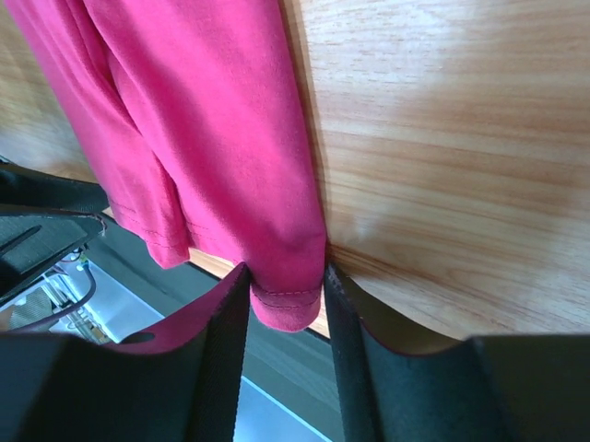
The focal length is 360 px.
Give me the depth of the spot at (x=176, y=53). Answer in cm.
It's 12.2cm away.
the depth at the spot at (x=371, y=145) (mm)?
That's 101mm.
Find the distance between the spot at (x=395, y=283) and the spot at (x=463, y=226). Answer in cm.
approx 3.8cm
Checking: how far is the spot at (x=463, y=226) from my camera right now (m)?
Somewhere near 0.097m.
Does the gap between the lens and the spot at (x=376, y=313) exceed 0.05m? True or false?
true
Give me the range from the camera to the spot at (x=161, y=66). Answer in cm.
Looks like 13.0cm.
